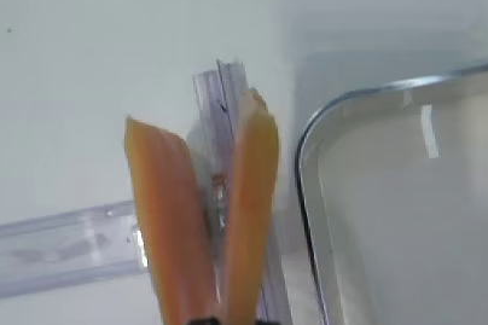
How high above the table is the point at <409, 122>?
It's 0.0 centimetres up.
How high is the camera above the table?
It's 26.1 centimetres up.
